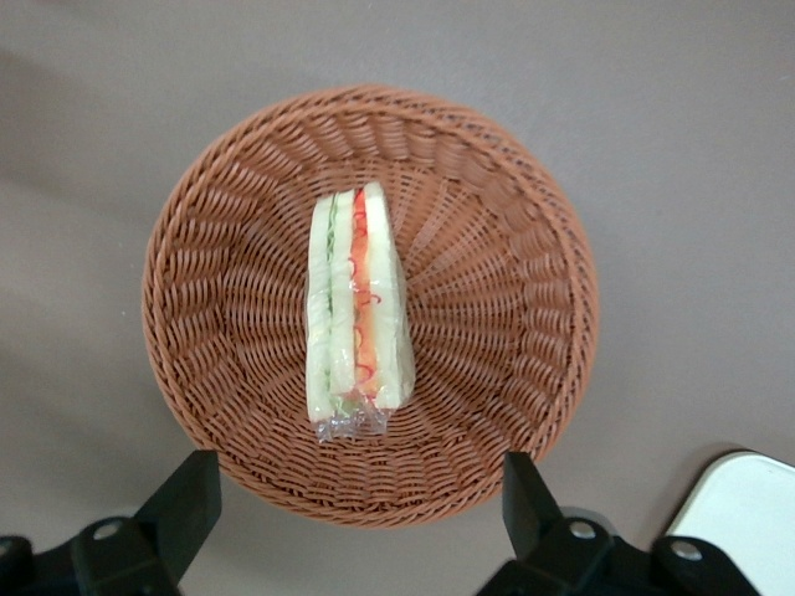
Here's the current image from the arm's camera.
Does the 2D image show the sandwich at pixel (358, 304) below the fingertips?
No.

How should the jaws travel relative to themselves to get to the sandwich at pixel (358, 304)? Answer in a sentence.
Getting the fingertips onto the sandwich at pixel (358, 304) requires moving 1.0cm left, 3.5cm up and 10.5cm forward.

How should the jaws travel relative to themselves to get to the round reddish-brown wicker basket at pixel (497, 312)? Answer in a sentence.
Getting the fingertips onto the round reddish-brown wicker basket at pixel (497, 312) requires moving 8.2cm right, 1.6cm up and 18.6cm forward.

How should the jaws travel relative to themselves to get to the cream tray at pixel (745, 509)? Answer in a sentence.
Getting the fingertips onto the cream tray at pixel (745, 509) requires moving 29.3cm right, 14.9cm down and 20.1cm forward.

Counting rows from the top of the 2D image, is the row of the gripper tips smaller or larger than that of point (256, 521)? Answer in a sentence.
The row number is smaller for the gripper tips.

